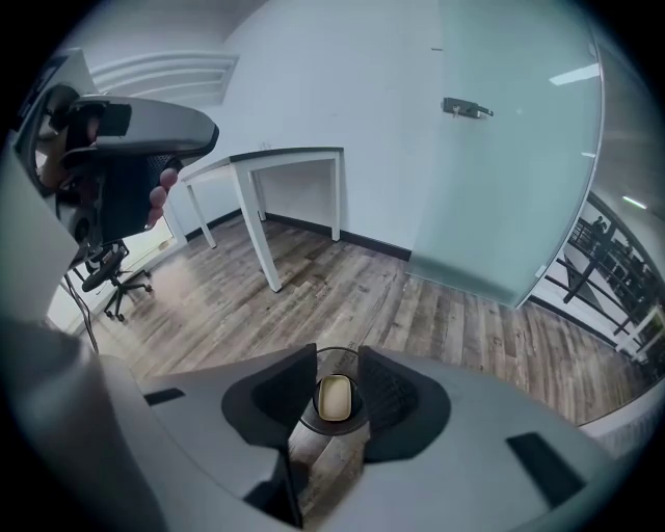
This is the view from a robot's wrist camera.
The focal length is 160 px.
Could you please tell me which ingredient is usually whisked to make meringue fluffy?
Egg whites.
Estimate how far from the lens the surface at (x=304, y=175) is. [centimeters] A rough figure will do. Format: JSON
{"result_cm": 135}
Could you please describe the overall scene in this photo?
This is a wide, fisheye view of an indoor room with a wood-look floor, pale walls, a white table and a frosted glass door. Gripper jaws reach in from the bottom around a small, pale, rounded rectangular object, and a hand holds another dark and grey device on the left. A black office chair stands in the background on the left.
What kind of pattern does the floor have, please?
The floor has a wood-grain plank pattern in mixed brown and grey tones.
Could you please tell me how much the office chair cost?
I'm sorry, but the chair's price can't be told from the photo.
